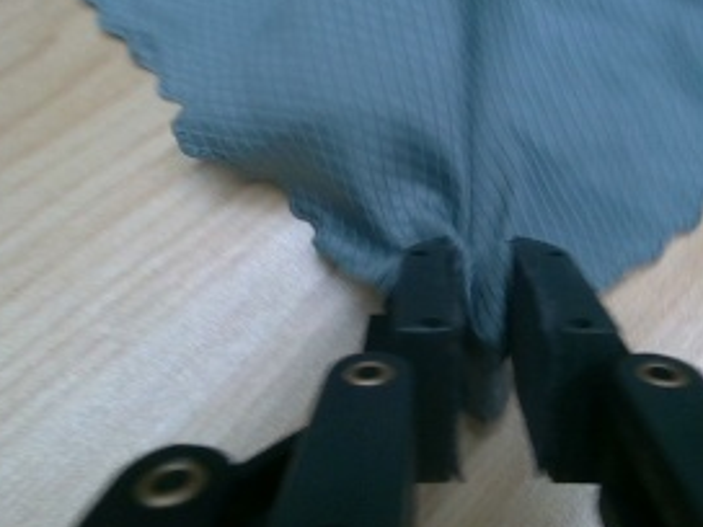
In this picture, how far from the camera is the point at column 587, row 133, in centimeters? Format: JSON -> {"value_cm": 11.4}
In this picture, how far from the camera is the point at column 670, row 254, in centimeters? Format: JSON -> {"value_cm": 11.5}
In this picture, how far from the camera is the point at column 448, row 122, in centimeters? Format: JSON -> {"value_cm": 10.0}
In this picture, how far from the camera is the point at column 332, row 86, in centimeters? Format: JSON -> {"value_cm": 10.2}
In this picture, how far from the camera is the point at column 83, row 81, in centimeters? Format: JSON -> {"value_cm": 14.9}
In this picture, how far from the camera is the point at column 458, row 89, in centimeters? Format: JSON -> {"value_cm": 10.5}
